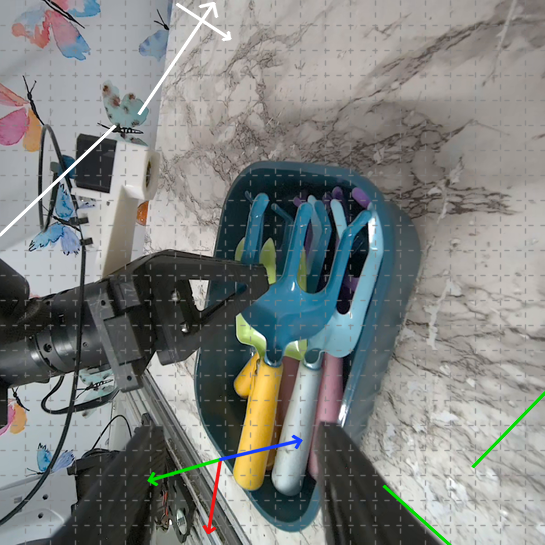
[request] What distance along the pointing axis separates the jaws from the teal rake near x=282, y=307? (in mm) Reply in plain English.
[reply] The forward offset of the teal rake near x=282, y=307 from the gripper's fingertips along the tool axis is 110 mm.
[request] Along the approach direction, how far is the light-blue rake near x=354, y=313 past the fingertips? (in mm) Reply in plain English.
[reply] Along where the gripper points, the separation between its tips and the light-blue rake near x=354, y=313 is 106 mm.
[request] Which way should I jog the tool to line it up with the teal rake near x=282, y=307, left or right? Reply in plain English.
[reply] Relative to my fingers, the teal rake near x=282, y=307 is on my right.
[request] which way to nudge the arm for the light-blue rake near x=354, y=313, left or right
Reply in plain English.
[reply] To line up with the light-blue rake near x=354, y=313, the gripper must shift right.
